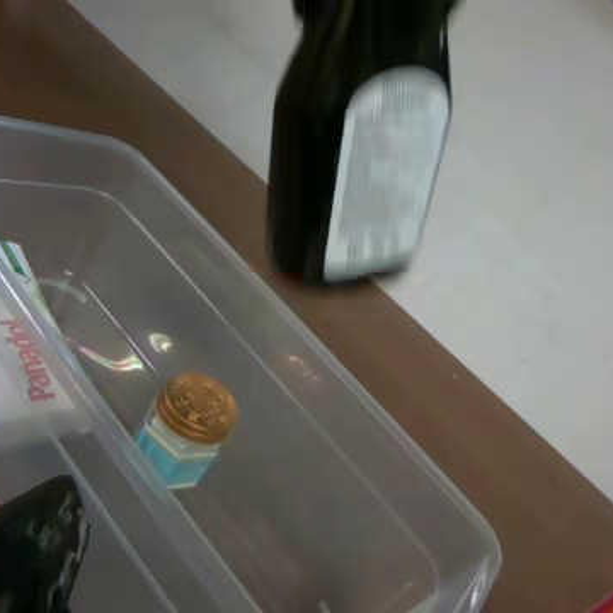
Is the dark bottle left or right of the gripper, and by how much? Give it in inches. Just the number. Use signs: + is right.

+0.1

how far forward must the claw go to be level with the dark bottle
Give it in inches. Just the number.

3.1

